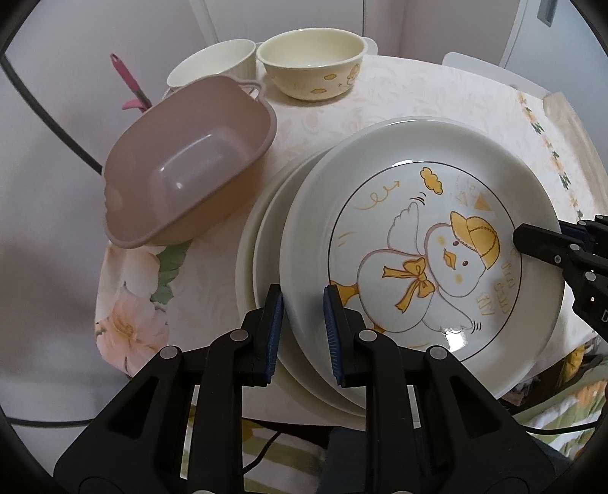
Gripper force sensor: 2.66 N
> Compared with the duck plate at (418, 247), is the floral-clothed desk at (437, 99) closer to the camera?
Nope
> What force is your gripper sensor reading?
2.66 N
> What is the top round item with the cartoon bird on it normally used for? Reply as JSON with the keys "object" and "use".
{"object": "plate", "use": "serving food"}
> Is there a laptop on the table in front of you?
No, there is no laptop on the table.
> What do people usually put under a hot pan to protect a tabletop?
A trivet or heatproof mat
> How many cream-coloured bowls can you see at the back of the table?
There are two cream-coloured bowls at the back of the table.
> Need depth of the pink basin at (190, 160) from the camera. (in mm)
About 215 millimeters
